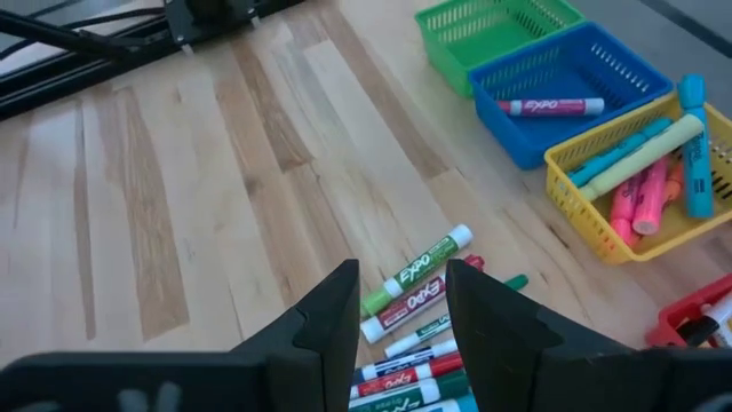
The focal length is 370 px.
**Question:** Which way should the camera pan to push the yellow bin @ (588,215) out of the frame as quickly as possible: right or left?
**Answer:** left

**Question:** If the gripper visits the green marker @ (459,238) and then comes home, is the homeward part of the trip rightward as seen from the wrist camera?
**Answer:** no

